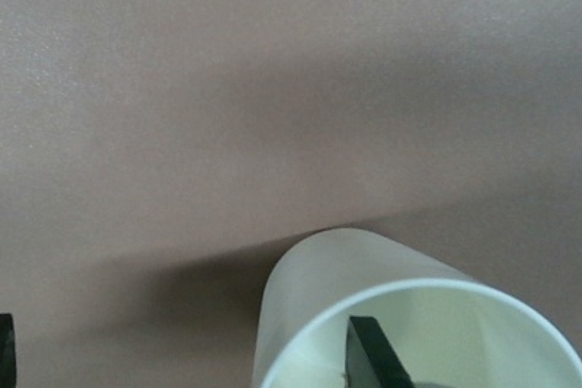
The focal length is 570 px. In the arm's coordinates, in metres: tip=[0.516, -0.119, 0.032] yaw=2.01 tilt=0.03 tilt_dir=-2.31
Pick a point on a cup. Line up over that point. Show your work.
Cup: pixel (461, 334)
Spot straight below the gripper: (188, 299)
Gap right in the picture ≈ 0.096 m
Gap up in the picture ≈ -0.012 m
Picture right, in the arm's axes = (cos(yaw), sin(yaw)) = (cos(2.01), sin(2.01)) = (-0.425, 0.905)
Picture up, in the arm's axes = (-sin(yaw), cos(yaw)) = (-0.905, -0.425)
Move = gap right · picture right + gap up · picture up = 0.096 · (-0.425, 0.905) + (-0.012) · (-0.905, -0.425) = (-0.030, 0.092) m
New position = tip + move = (0.516, -0.119) + (-0.030, 0.092) = (0.486, -0.027) m
Length of the move = √((-0.030)² + 0.092²) = 0.097 m
Already lined up (within 0.02 m)? 0.097 ≥ 0.02, so no
